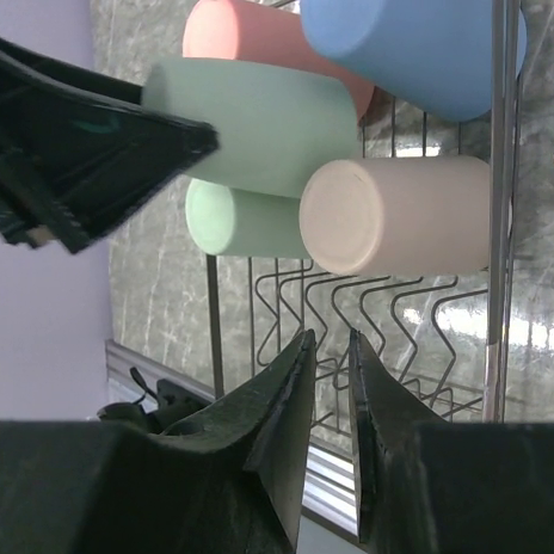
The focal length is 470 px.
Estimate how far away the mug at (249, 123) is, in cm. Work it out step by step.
Physical size ≈ 6.8 cm
Endpoints: (239, 188), (260, 63)
Size in pixels = √((260 - 239)² + (188 - 63)²) = 127 px
Distance = focal length × physical size / size in pixels = 470 × 6.8 / 127 = 25.2 cm
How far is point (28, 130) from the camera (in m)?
0.177
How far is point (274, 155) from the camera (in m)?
0.257
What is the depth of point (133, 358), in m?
0.782
